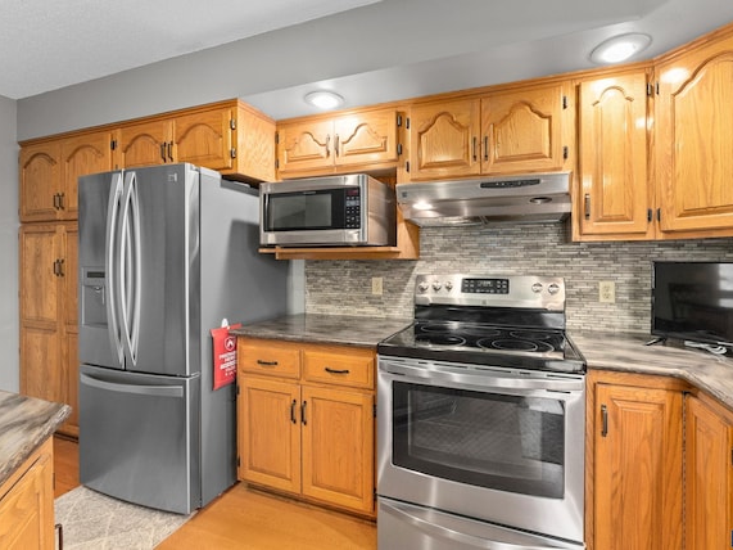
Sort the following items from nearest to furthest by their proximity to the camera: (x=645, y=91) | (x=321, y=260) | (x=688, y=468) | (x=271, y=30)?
1. (x=688, y=468)
2. (x=645, y=91)
3. (x=271, y=30)
4. (x=321, y=260)

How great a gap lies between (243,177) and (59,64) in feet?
4.50

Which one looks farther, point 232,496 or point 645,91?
point 232,496

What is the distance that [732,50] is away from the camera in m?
1.42

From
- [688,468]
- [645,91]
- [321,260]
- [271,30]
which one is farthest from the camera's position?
[321,260]

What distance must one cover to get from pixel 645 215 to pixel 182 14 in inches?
94.2

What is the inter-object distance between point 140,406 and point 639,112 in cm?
280

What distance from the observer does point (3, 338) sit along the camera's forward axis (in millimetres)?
2866

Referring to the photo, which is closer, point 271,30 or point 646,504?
point 646,504

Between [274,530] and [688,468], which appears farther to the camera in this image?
[274,530]

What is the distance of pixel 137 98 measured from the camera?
2.41 metres

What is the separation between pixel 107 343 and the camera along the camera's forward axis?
209cm

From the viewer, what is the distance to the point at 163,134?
2.38m

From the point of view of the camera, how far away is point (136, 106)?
2.41 metres

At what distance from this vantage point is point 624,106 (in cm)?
171

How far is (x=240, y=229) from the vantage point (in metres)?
2.26

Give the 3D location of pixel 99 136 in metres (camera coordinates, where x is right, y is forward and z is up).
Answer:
(-1.77, 2.60, 0.92)

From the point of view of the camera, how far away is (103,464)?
83.9 inches

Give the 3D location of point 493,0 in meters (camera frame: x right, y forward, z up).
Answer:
(0.53, 1.57, 1.14)

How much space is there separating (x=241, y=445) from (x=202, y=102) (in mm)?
1936

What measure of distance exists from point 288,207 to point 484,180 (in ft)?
3.40

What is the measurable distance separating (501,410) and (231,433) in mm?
1480

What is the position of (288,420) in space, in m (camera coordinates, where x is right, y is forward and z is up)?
(-0.40, 1.98, -0.75)
